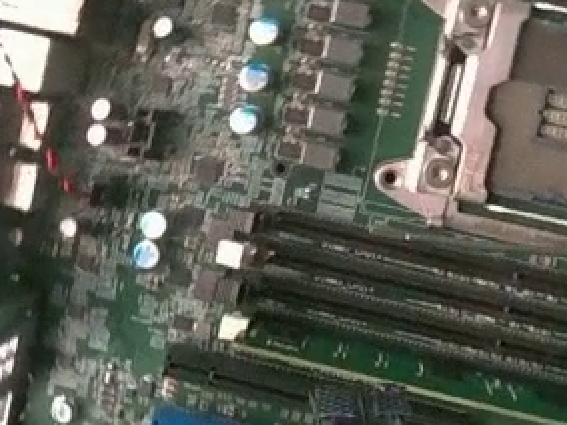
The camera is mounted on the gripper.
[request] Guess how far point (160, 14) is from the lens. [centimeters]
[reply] 23.3 centimeters.
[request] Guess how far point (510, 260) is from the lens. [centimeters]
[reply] 22.6 centimeters.
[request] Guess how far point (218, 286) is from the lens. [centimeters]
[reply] 22.4 centimeters.
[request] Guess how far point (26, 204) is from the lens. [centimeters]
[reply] 22.9 centimeters.
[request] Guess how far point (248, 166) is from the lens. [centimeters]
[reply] 23.5 centimeters.
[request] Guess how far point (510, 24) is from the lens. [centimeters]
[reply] 21.4 centimeters.
